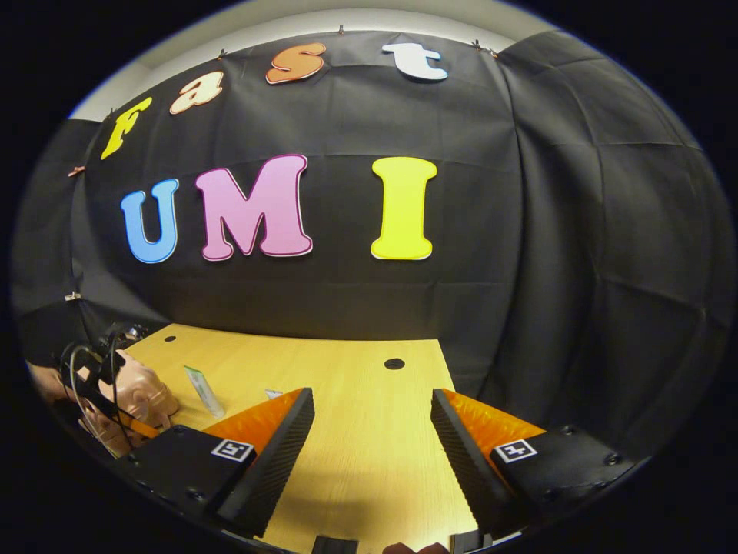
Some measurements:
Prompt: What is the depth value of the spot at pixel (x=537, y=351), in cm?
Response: 58.9 centimetres from the camera.

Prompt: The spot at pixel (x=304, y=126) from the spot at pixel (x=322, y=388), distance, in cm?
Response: Roughly 75.7 centimetres in a straight line.

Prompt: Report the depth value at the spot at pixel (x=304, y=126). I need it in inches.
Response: Around 20.6 inches.

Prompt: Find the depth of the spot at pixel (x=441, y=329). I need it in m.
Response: The spot at pixel (x=441, y=329) sits about 0.720 metres away.

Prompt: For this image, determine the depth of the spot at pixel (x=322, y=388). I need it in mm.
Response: 518 millimetres or so.

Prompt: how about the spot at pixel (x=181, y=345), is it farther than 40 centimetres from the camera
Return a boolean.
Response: true

